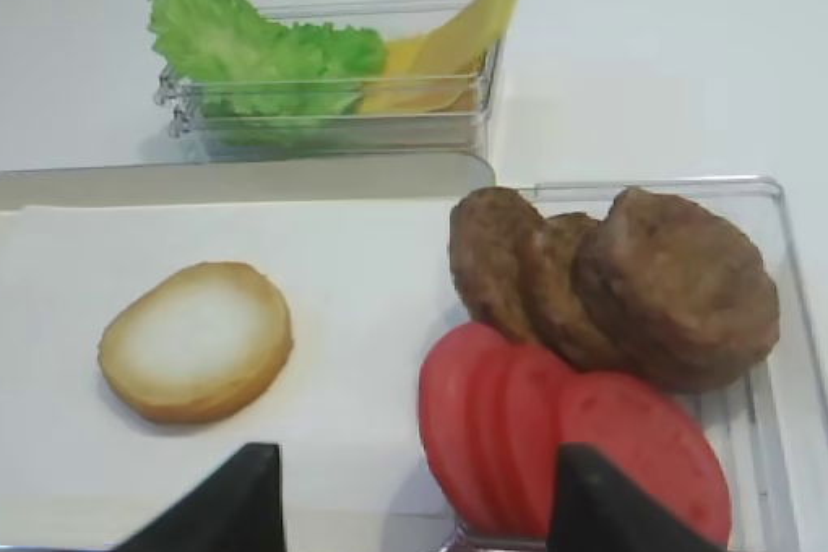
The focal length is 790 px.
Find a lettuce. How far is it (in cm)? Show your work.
Location: (215, 39)
Endpoints: (156, 38), (357, 102)
Apparent size = √((357 - 156)² + (102 - 38)²) = 211 px
Real size ≈ 12.2 cm
Distance = focal length × real size / apparent size = 790 × 12.2 / 211 = 45.7 cm
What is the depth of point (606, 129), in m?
0.49
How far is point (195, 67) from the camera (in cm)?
47.2
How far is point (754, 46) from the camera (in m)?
0.53
